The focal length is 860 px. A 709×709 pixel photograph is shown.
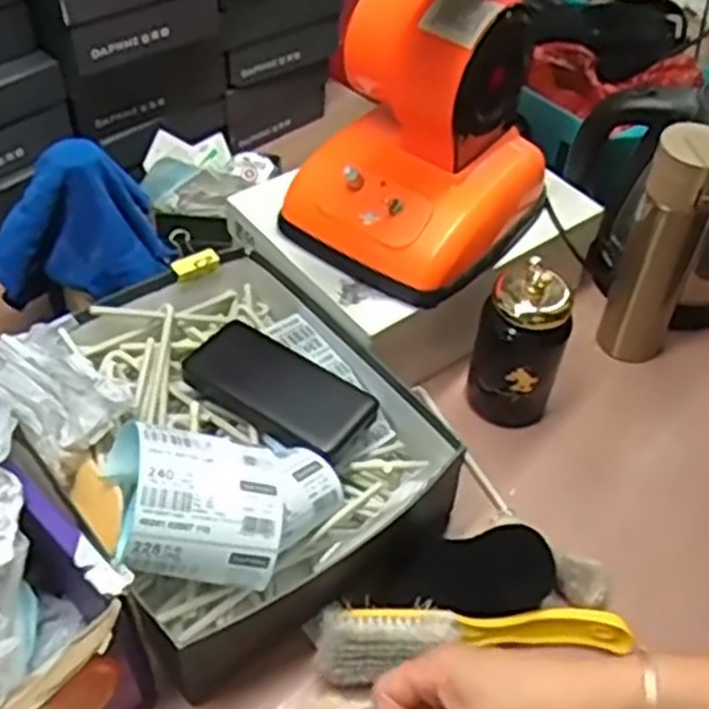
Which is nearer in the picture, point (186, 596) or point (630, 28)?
point (186, 596)

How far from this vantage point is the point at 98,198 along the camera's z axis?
741 millimetres

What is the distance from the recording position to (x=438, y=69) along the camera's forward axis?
26.84 inches

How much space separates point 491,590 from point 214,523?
0.728 feet

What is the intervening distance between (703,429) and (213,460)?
467 mm

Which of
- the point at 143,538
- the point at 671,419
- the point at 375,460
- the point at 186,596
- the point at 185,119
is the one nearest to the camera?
the point at 143,538

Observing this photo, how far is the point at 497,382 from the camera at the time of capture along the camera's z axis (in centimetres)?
78.5

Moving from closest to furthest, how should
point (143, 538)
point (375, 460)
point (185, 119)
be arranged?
point (143, 538) → point (375, 460) → point (185, 119)

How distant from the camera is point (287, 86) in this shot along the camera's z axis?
1035 mm

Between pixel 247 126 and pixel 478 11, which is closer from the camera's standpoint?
pixel 478 11

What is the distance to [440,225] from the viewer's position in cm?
71.6

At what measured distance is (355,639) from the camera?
60.5 cm

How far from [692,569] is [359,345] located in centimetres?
35.5

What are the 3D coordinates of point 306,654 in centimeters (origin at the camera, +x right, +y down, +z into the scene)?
(-3.5, 22.2, 64.4)

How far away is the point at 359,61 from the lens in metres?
0.726

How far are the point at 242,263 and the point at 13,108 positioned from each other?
10.43 inches

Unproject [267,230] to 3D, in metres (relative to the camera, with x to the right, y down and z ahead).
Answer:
(-0.079, -0.113, 0.792)

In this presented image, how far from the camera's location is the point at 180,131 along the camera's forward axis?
953 mm

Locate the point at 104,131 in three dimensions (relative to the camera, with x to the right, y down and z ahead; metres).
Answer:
(-0.257, -0.230, 0.903)

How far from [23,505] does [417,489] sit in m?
0.272

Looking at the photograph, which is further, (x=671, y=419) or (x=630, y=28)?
(x=630, y=28)

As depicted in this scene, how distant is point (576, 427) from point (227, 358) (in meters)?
0.332

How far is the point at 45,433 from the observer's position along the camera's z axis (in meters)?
0.669
